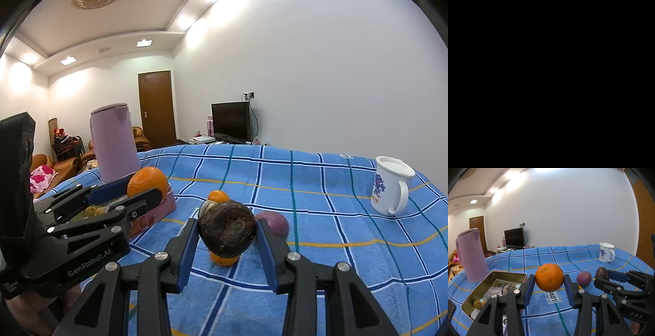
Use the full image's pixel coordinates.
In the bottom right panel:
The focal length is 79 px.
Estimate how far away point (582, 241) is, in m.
1.29
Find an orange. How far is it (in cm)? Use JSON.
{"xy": [549, 277], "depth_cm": 10.7}
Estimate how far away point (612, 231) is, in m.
0.97
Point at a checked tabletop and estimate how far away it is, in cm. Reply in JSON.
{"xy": [538, 257], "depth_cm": 40.1}
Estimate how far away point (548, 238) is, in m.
1.56
